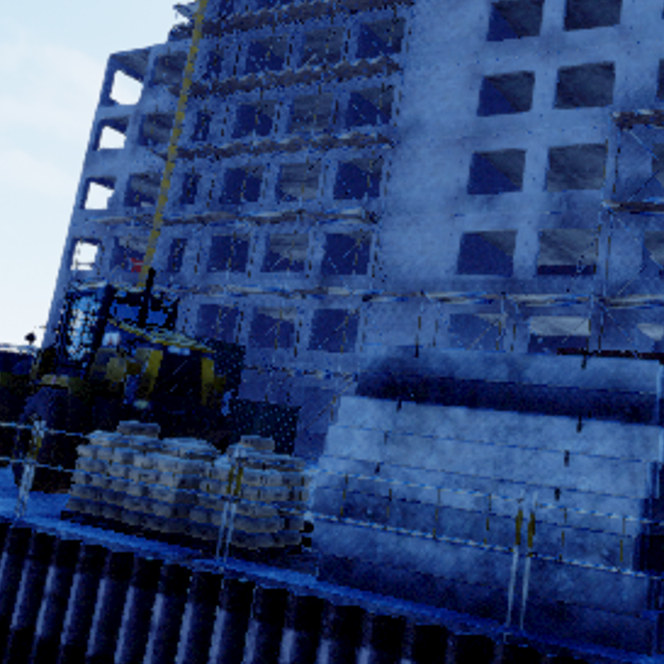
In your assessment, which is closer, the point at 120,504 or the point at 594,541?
the point at 594,541

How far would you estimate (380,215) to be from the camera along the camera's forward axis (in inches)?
1555

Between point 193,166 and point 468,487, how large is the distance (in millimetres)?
39591

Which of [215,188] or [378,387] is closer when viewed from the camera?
[378,387]

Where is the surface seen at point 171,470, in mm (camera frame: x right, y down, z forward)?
(-2142, 1944, 11934)

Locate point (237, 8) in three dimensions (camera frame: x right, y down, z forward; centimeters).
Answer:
(-540, -1976, 4899)

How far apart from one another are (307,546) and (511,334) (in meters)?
23.2

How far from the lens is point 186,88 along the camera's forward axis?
153 feet

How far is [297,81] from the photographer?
44.0 meters

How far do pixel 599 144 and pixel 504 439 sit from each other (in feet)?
92.3

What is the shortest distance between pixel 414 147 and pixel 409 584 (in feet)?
107

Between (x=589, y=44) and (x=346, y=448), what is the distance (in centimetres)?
3070

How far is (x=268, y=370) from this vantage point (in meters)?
39.6

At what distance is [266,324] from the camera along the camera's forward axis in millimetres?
50689

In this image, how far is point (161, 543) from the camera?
1152cm

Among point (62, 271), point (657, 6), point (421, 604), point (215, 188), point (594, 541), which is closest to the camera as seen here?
point (594, 541)

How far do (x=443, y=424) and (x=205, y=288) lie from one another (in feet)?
118

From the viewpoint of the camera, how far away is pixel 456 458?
887 centimetres

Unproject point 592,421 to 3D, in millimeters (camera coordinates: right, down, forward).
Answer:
(2787, 968, 7989)

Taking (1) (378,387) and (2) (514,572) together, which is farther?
(1) (378,387)

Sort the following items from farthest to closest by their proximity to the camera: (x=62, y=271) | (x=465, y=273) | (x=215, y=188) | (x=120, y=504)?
(x=62, y=271) → (x=215, y=188) → (x=465, y=273) → (x=120, y=504)

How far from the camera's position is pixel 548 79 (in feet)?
115

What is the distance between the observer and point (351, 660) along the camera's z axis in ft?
28.2
